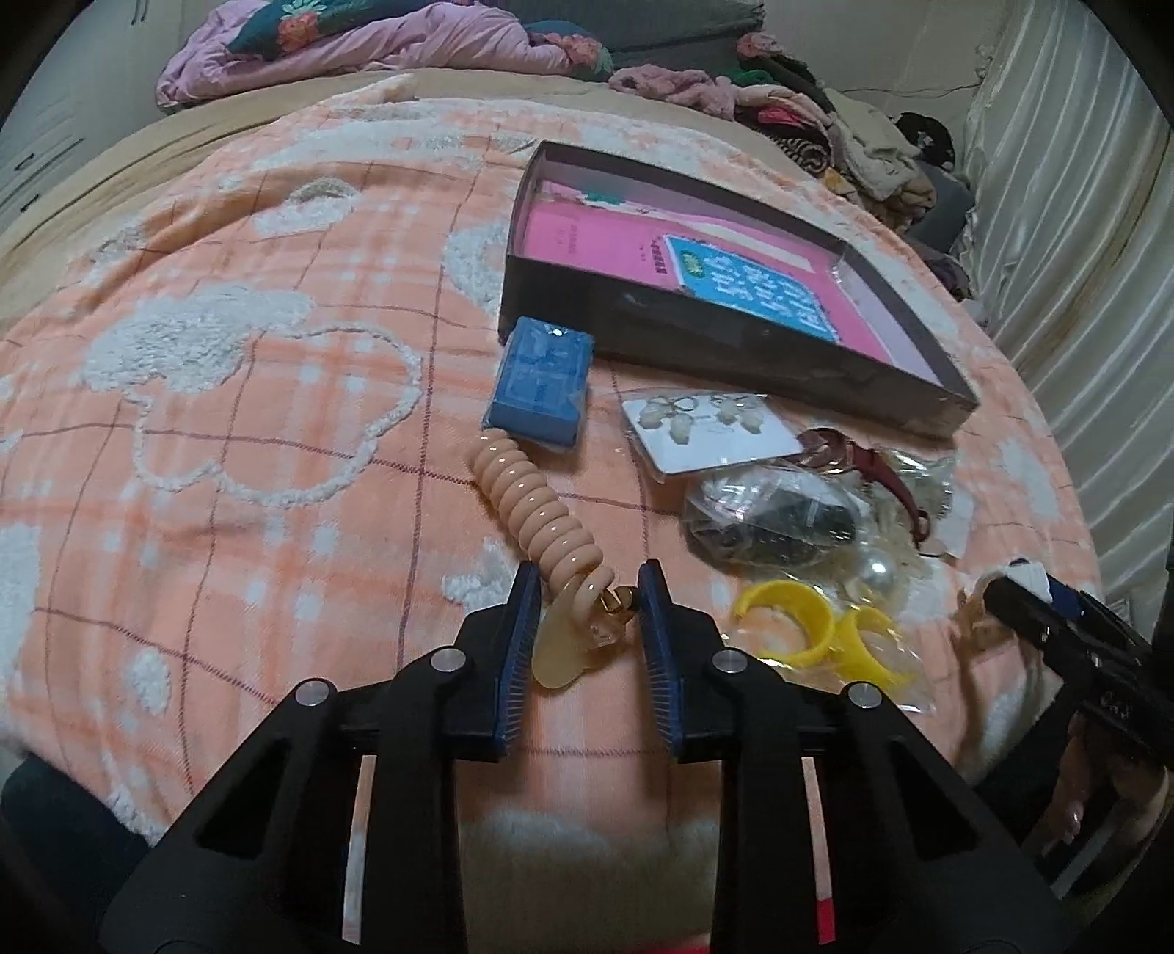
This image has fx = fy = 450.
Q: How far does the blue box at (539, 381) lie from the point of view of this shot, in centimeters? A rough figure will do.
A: Roughly 15cm
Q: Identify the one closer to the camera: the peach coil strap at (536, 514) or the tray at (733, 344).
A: The peach coil strap
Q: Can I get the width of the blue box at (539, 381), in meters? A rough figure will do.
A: Roughly 0.03m
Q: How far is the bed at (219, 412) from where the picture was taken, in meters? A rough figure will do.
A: Roughly 0.13m
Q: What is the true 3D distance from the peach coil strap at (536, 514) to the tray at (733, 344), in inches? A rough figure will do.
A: Roughly 5in
